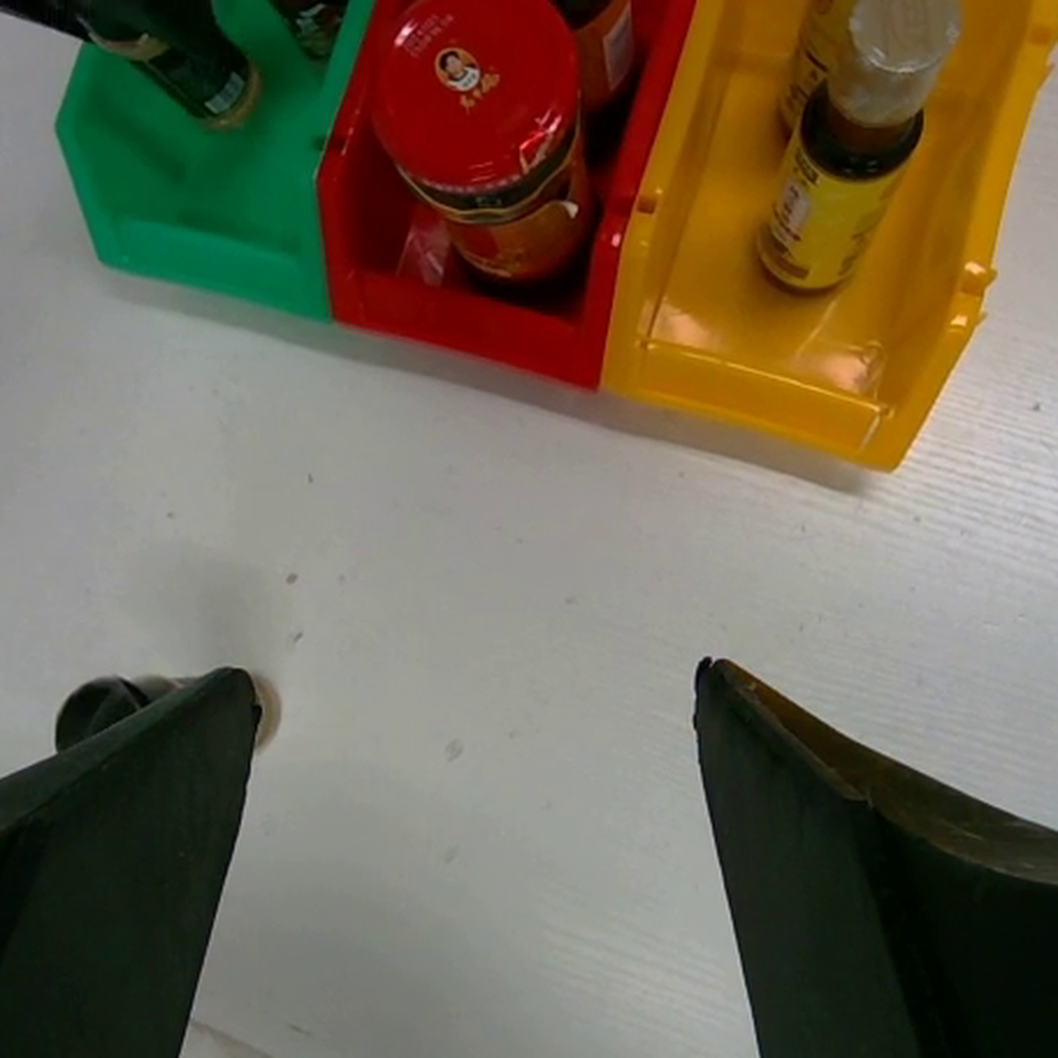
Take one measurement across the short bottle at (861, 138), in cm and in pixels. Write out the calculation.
Real span: about 3.6 cm
Endpoints: (803, 111), (908, 161)
Span in the image = sqrt((908 - 803)^2 + (161 - 111)^2) = 116 px
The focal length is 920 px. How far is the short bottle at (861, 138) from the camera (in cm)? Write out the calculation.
Depth = focal length * real span / span in the image = 920 * 3.6 / 116 = 28.6 cm
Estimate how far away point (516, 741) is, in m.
0.40
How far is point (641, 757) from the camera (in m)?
0.39
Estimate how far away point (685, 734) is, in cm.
38.2
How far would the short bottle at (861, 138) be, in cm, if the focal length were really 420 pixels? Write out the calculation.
Depth = focal length * real span / span in the image = 420 * 3.6 / 116 = 13.0 cm
